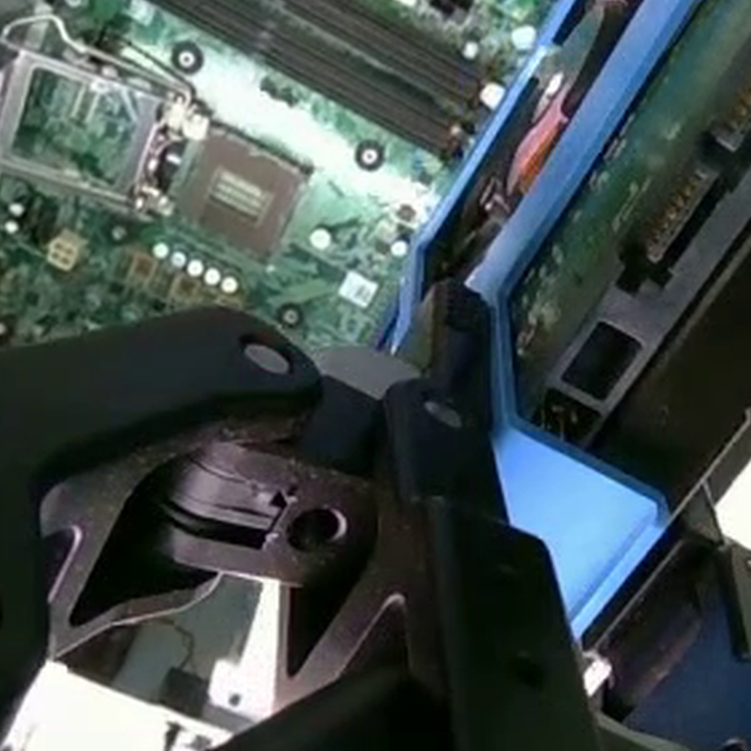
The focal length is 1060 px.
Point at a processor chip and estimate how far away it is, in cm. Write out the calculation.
Location: (240, 191)
Edges: (195, 169), (289, 216)
Apparent size = sqrt((289 - 195)^2 + (216 - 169)^2) = 105 px
Real size ≈ 3.9 cm
Depth = focal length * real size / apparent size = 1060 * 3.9 / 105 = 39.4 cm
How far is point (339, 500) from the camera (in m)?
0.11
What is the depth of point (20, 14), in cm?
38.3
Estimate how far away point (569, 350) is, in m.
0.14
